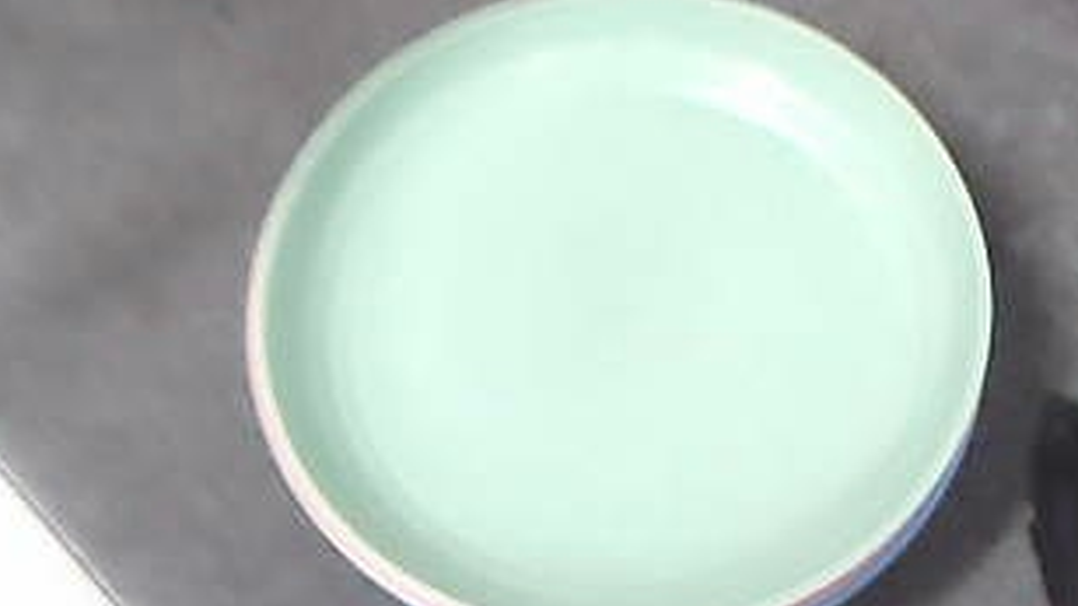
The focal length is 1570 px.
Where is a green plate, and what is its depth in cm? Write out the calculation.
Position in the image: (617, 288)
Edge pixels: (250, 315), (988, 315)
Size in the image = 988 − 250 = 738 px
Actual size ≈ 20.1 cm
Distance = focal length × actual size ÷ size in the image = 1570 × 20.1 ÷ 738 = 42.8 cm
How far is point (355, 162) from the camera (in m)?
0.476
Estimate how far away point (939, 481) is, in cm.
39.0
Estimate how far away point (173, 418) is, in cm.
47.2
